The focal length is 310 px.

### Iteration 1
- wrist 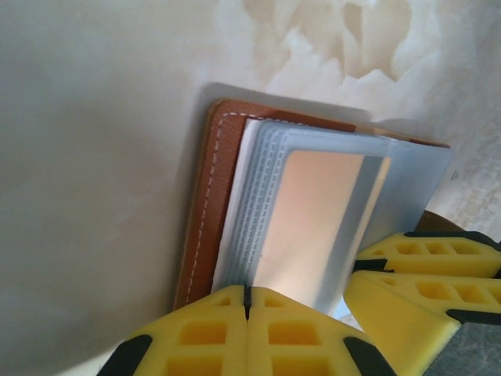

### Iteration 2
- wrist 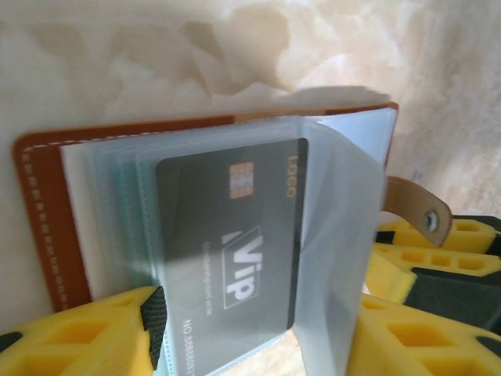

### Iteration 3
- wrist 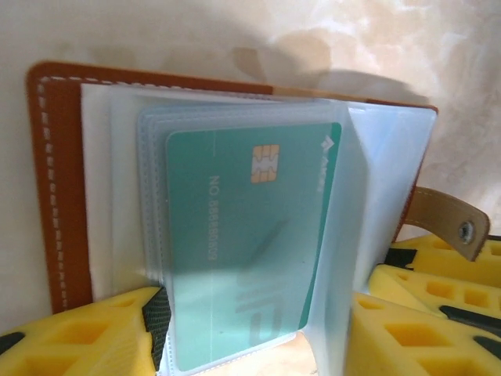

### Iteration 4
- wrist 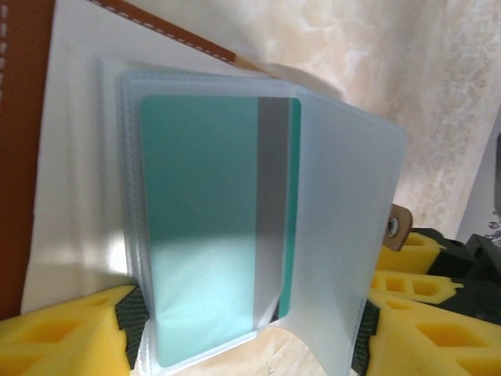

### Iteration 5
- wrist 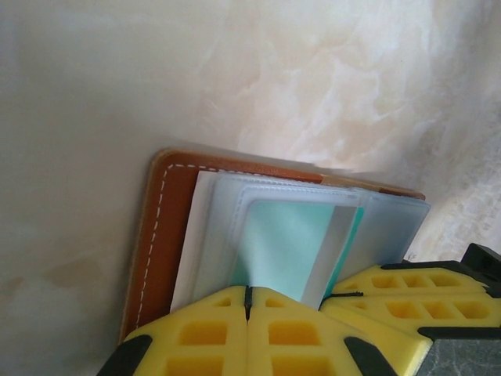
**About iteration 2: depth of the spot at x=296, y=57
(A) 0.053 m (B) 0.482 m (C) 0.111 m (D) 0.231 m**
(C) 0.111 m

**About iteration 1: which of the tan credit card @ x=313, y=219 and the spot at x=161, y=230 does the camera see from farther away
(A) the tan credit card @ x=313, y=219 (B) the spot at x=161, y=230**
(A) the tan credit card @ x=313, y=219

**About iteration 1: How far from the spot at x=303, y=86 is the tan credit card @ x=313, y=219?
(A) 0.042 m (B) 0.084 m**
(A) 0.042 m

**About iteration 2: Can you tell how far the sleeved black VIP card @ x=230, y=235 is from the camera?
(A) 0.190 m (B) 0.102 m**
(B) 0.102 m

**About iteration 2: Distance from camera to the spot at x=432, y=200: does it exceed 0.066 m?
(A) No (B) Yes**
(B) Yes

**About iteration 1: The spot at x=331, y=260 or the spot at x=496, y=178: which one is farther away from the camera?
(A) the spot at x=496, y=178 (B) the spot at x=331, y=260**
(A) the spot at x=496, y=178

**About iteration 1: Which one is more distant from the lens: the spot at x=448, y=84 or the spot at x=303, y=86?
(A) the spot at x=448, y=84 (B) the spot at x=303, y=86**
(A) the spot at x=448, y=84

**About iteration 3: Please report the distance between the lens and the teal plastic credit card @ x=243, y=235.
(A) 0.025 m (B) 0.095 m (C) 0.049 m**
(B) 0.095 m

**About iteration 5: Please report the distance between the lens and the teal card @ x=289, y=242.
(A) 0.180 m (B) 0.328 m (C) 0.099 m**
(C) 0.099 m

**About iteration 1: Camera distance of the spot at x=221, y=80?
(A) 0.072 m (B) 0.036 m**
(A) 0.072 m

